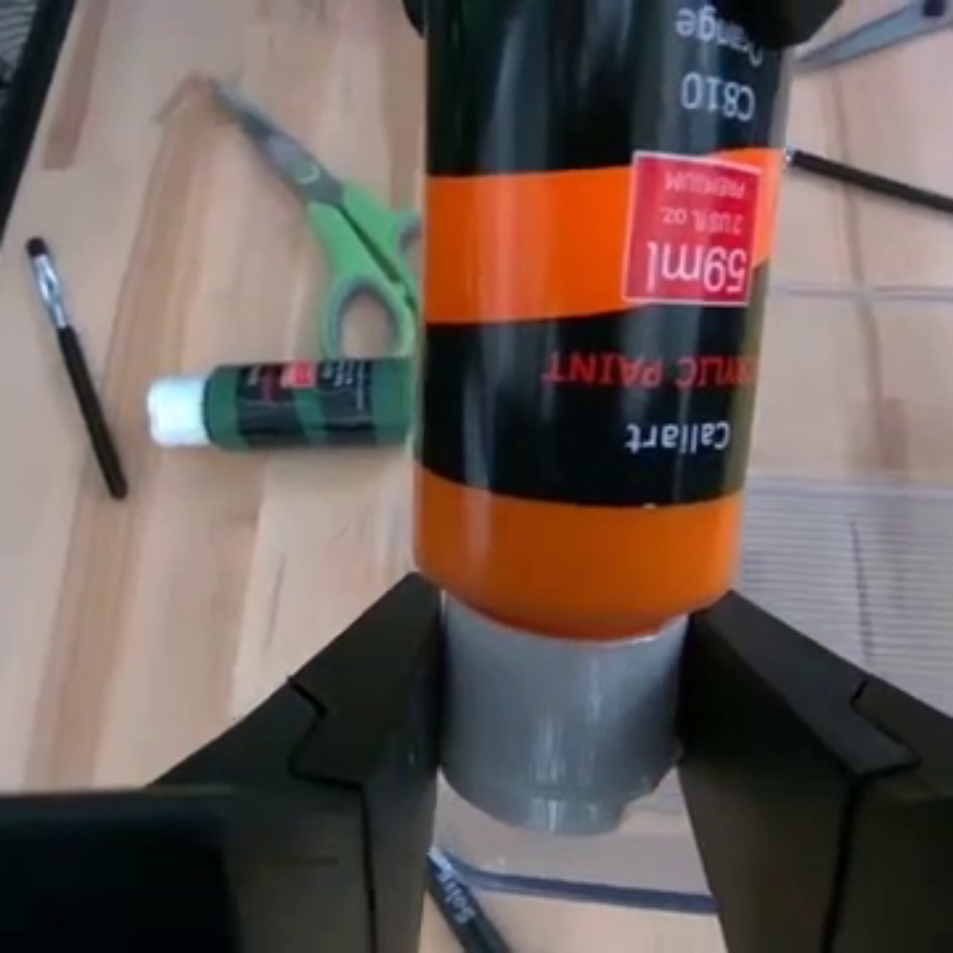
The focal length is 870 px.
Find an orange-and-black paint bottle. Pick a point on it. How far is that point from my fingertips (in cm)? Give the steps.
Where the fingertips would meet: at (570, 619), depth: about 10.9 cm
Orange-and-black paint bottle: at (604, 157), depth: about 6.9 cm
Forward = object depth - fingertip depth = 6.9 - 10.9 = -4.0 cm
Right of the fingertips: about -0.1 cm
Down from the fingertips: about -4.4 cm
Distance = sqrt(forward^2 + right^2 + down^2) = sqrt((-4.0)^2 + (-0.1)^2 + (-4.4)^2) = 5.9 cm
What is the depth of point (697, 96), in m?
0.069
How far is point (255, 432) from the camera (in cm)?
32.1
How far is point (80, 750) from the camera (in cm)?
30.7
